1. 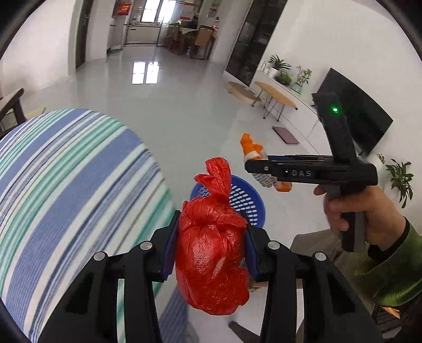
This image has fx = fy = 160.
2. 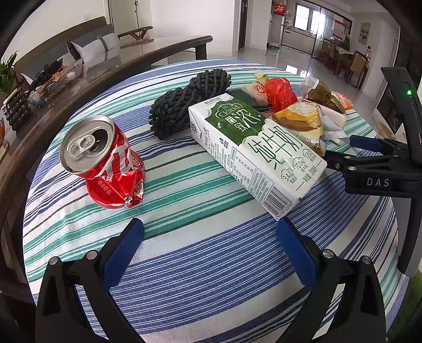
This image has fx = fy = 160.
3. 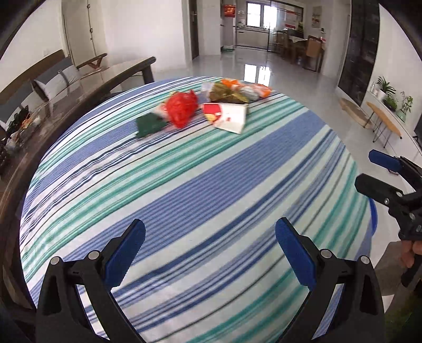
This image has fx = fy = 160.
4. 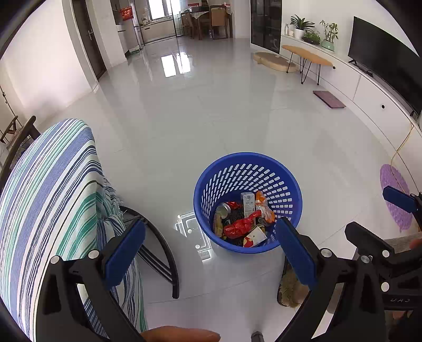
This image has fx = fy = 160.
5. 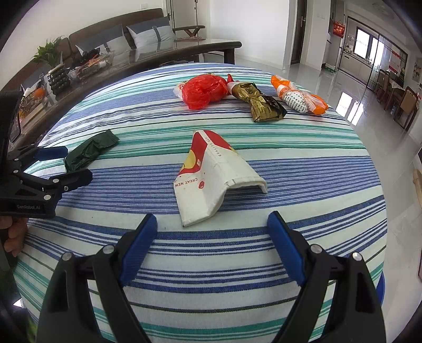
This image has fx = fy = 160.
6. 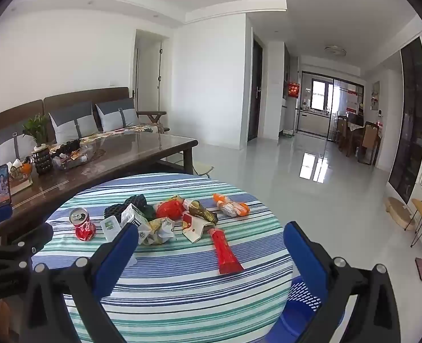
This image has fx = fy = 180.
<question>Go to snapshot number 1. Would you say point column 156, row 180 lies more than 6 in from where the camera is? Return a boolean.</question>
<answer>true</answer>
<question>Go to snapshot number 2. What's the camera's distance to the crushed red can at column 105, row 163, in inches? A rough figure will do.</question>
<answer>4 in</answer>
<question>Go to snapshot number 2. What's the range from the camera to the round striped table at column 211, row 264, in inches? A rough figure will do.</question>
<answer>4 in</answer>
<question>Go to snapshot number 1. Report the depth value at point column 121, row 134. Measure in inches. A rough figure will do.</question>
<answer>11 in</answer>
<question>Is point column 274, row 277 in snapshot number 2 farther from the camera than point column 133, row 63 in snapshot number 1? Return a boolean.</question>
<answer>false</answer>
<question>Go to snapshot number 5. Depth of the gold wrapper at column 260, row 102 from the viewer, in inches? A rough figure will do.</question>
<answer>8 in</answer>
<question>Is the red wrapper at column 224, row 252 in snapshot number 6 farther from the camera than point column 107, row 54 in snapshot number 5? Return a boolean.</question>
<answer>false</answer>
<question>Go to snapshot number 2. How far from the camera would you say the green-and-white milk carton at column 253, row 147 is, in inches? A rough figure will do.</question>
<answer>4 in</answer>
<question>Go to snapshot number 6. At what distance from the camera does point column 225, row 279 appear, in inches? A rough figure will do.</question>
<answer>11 in</answer>
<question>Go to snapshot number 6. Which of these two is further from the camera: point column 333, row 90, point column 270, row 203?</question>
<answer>point column 333, row 90</answer>
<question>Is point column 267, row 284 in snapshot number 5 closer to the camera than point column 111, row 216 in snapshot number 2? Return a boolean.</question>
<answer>true</answer>
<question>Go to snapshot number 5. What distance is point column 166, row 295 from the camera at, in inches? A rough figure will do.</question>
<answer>3 in</answer>
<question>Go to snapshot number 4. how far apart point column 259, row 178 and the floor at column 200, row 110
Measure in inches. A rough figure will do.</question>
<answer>27 in</answer>
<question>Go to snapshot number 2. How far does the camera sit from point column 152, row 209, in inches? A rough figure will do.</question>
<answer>5 in</answer>
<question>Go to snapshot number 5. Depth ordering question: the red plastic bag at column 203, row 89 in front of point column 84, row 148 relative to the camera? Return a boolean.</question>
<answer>false</answer>
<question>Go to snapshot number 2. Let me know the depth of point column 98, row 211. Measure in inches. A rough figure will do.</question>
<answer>5 in</answer>
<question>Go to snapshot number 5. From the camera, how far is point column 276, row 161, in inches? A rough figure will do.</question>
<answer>6 in</answer>
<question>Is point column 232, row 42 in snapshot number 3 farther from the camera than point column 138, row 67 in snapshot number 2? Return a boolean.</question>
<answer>true</answer>
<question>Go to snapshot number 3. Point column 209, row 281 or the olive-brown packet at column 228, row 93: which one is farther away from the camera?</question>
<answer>the olive-brown packet at column 228, row 93</answer>
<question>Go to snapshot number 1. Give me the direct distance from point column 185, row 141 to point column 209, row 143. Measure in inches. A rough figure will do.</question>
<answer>7 in</answer>
